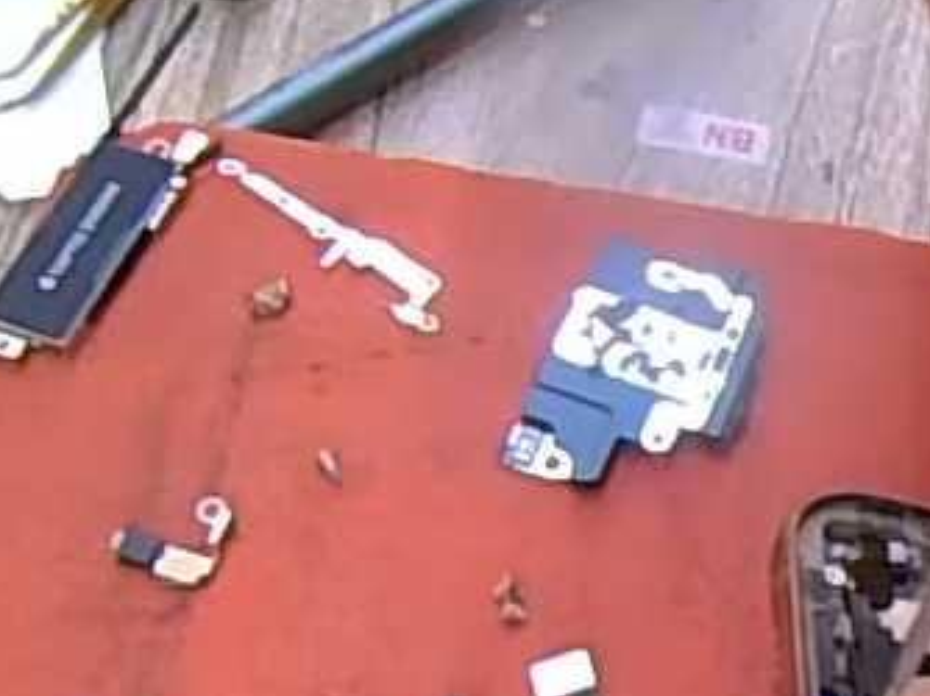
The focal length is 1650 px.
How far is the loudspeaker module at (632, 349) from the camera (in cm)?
18.3
